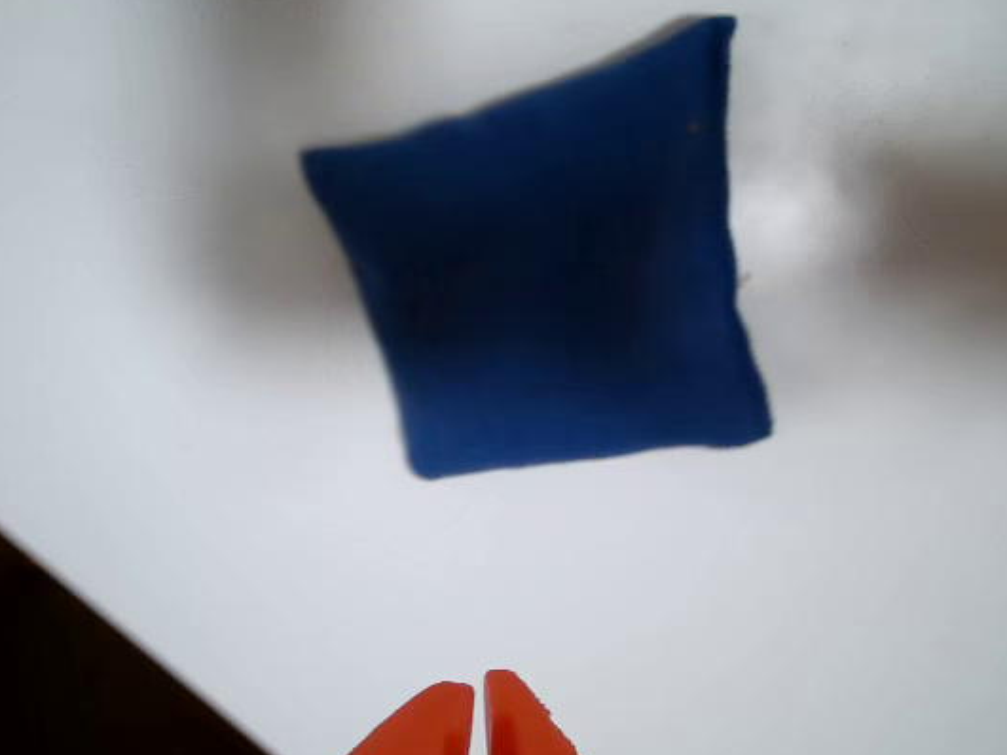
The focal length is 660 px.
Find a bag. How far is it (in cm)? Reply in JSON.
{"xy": [550, 268], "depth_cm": 20.2}
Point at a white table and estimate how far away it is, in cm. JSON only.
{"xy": [899, 617], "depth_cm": 22.7}
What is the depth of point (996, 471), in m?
0.201
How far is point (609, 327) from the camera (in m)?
0.206
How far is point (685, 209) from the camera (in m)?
0.189
